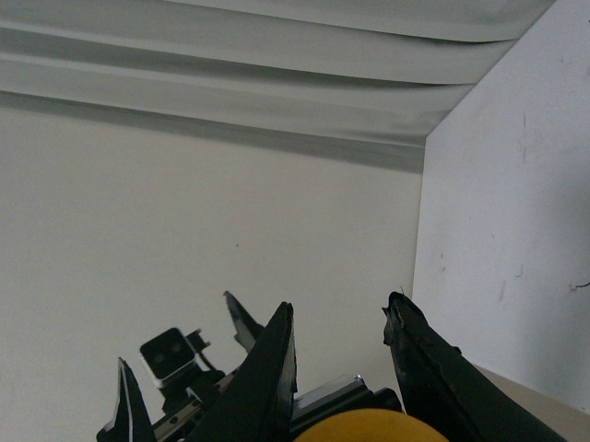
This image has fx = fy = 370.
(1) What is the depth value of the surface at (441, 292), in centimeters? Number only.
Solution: 69.9
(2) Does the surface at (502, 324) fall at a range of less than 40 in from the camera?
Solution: yes
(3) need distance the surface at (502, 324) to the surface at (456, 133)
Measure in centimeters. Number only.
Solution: 38.7
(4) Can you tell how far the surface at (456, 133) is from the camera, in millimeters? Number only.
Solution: 714
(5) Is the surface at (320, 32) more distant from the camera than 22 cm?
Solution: yes
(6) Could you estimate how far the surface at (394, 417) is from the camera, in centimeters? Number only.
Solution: 6.6
